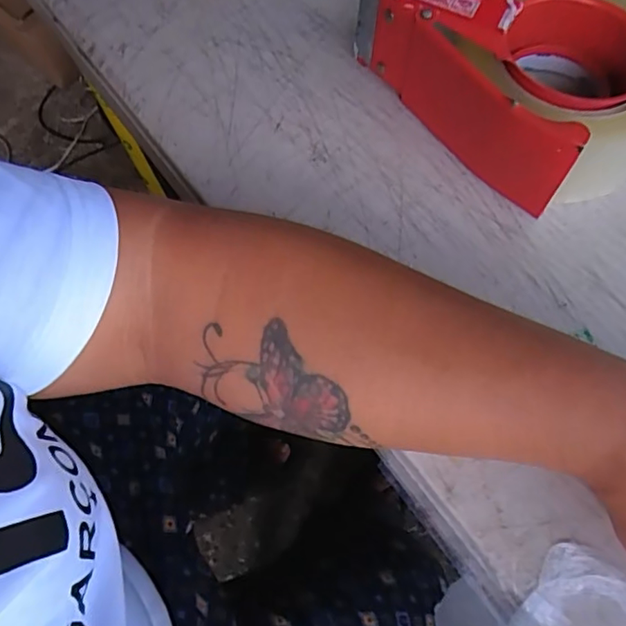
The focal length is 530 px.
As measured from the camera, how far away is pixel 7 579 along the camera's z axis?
0.552ft

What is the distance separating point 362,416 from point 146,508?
26.7 cm

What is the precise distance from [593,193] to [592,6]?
98mm

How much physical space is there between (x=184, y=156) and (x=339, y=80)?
4.29 inches

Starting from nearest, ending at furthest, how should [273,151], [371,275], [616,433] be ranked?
[616,433] < [371,275] < [273,151]

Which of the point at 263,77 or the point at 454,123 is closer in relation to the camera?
the point at 454,123

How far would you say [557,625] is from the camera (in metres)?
0.220

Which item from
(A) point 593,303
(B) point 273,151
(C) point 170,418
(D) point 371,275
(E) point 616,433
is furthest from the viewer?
(C) point 170,418

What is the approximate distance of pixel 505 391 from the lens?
0.195 metres

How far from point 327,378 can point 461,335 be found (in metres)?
0.055

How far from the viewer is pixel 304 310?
8.29 inches

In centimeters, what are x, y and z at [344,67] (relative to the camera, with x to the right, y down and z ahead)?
(2.0, -15.8, 33.7)

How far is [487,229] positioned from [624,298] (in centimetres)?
7.7

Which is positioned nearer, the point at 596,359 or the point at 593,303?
the point at 596,359

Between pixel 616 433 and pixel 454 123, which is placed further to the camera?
pixel 454 123

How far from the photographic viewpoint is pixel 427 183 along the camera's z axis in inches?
11.81

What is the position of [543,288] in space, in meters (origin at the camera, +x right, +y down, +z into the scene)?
(0.120, -0.013, 0.276)

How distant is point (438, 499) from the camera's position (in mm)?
244

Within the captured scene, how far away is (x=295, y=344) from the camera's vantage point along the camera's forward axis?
0.210 metres

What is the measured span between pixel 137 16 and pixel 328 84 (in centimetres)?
14.9

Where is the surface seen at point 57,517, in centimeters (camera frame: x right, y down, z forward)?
(-9.0, 7.2, 19.3)

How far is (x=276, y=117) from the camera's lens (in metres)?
0.322

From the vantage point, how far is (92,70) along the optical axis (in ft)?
1.197
